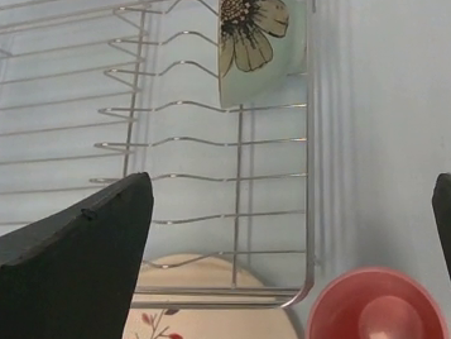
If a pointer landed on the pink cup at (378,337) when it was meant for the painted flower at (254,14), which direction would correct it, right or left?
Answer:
left
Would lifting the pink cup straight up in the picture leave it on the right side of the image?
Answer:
yes
